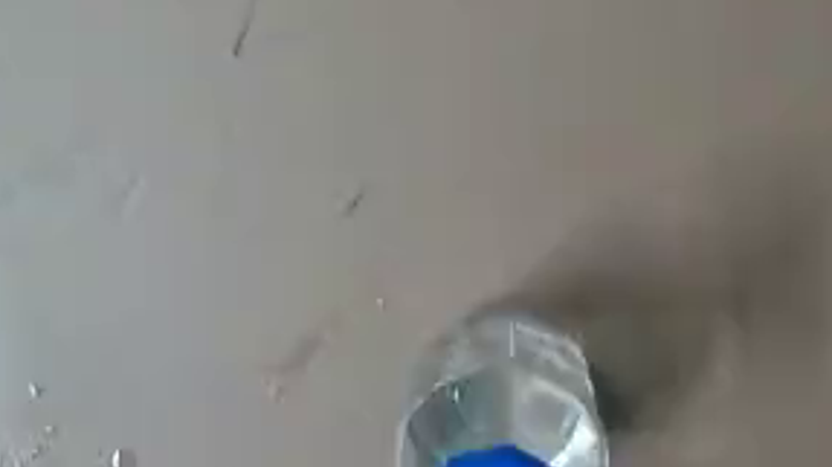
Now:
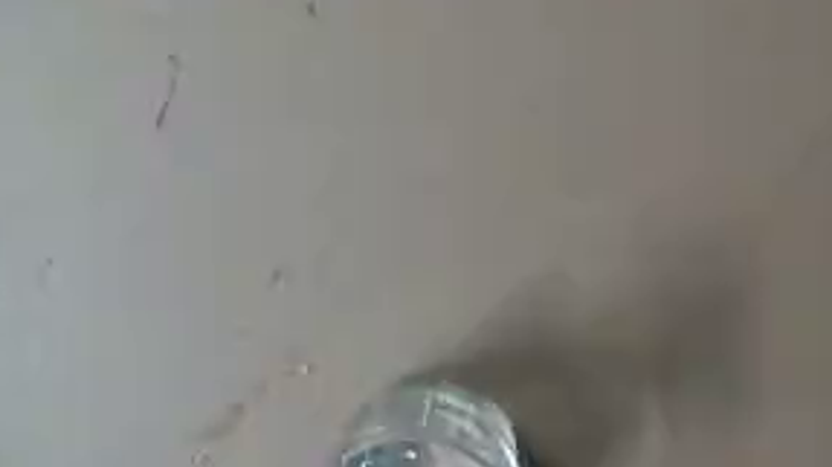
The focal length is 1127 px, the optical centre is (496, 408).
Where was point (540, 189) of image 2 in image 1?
[617, 119]
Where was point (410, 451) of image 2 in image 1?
[497, 379]
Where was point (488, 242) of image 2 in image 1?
[564, 172]
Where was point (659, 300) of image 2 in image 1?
[733, 230]
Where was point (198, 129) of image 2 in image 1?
[274, 58]
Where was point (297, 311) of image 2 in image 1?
[371, 243]
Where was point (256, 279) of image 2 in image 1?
[331, 211]
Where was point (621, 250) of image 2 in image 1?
[696, 181]
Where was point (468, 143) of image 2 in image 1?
[545, 72]
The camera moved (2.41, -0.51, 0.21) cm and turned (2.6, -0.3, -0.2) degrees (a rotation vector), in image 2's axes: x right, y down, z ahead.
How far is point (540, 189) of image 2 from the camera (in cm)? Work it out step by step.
Same point in image 1: (617, 119)
Lens distortion: small
Without the rotation = (617, 119) rotated by (-2.6, 0.3, 0.2) degrees = (623, 173)
Shift in x = 623 − 540 = 83 px
Pixels from centre = 623 − 496 = 127 px
Depth = (focal length × move right − pixels from centre × move ahead) ÷ shift = (1127 × 2.41 − 127 × 0.21) ÷ 83 = (2716.07 − 26.67) ÷ 83 = 2689.4 ÷ 83 = 32.4 cm
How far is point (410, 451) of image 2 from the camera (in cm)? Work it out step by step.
Same point in image 1: (497, 379)
Lens distortion: small
Without the rotation = (497, 379) rotated by (-2.6, 0.3, 0.2) degrees = (503, 430)
Shift in x = 503 − 410 = 93 px
Pixels from centre = 503 − 496 = 7 px
Depth = (focal length × move right − pixels from centre × move ahead) ÷ shift = (1127 × 2.41 − 7 × 0.21) ÷ 93 = (2716.07 − 1.47) ÷ 93 = 2714.6 ÷ 93 = 29.2 cm
